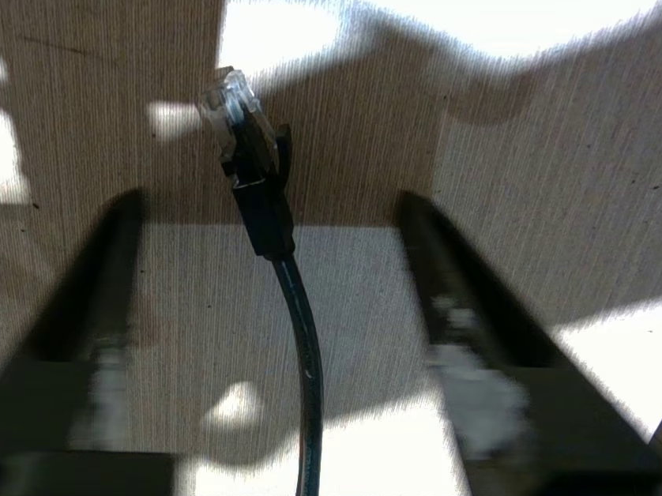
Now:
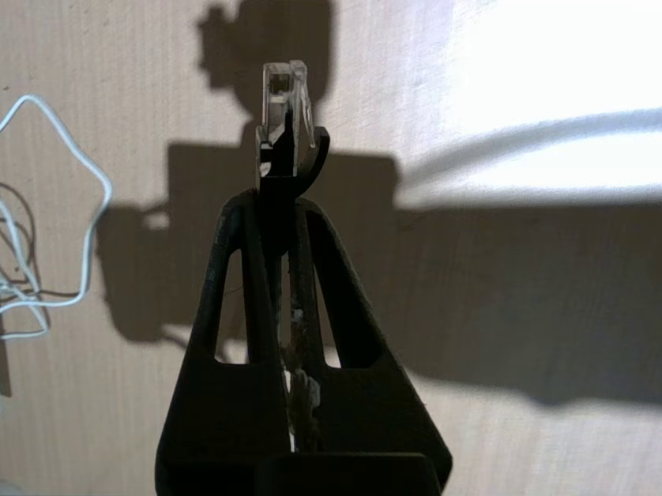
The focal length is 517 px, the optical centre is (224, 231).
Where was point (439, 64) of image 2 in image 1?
out of view
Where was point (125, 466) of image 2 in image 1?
out of view
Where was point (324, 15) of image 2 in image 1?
out of view
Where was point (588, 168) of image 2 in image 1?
out of view
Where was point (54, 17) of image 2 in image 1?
out of view
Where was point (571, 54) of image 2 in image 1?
out of view
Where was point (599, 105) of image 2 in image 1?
out of view
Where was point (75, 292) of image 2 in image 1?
out of view
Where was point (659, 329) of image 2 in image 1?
[634, 83]
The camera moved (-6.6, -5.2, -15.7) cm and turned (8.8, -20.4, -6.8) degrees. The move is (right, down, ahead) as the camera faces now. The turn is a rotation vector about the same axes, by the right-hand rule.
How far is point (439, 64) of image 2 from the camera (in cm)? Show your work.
In image 1: out of view, so can't triangulate
Estimated depth ≈ 24.1 cm
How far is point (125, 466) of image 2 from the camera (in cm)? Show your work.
In image 1: out of view, so can't triangulate
Estimated depth ≈ 40.9 cm
